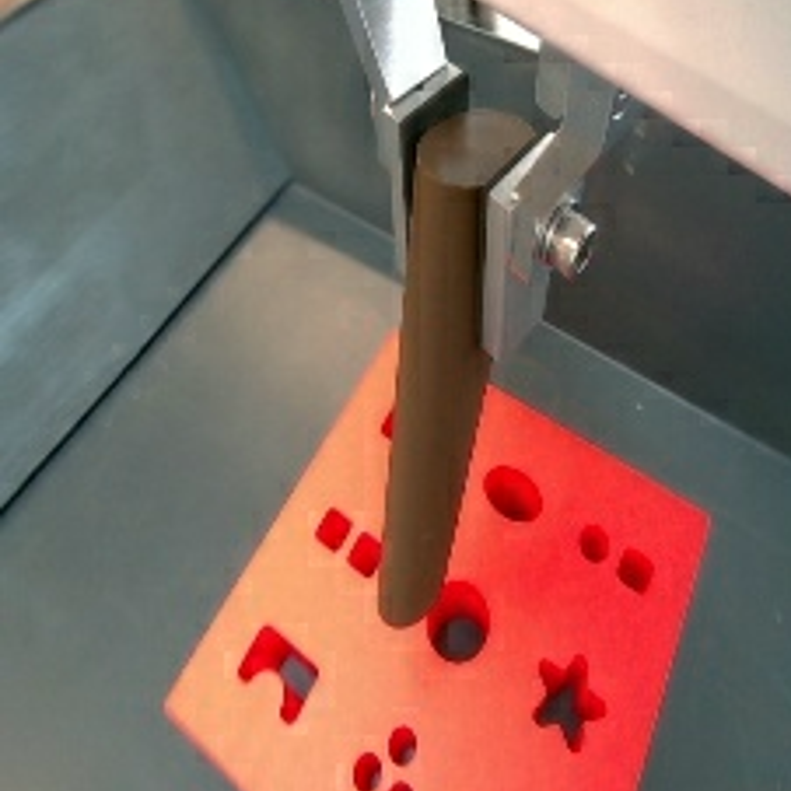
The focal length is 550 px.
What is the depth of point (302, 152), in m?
0.53
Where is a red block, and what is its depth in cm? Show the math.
Position in the image: (523, 708)
Edges: (264, 539), (645, 761)
Apparent size = √((645 − 264)² + (761 − 539)²) = 441 px
Physical size ≈ 23.0 cm
Distance from the camera = focal length × physical size ÷ apparent size = 550 × 23.0 ÷ 441 = 28.7 cm
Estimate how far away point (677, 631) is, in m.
0.30
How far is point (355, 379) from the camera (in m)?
0.44
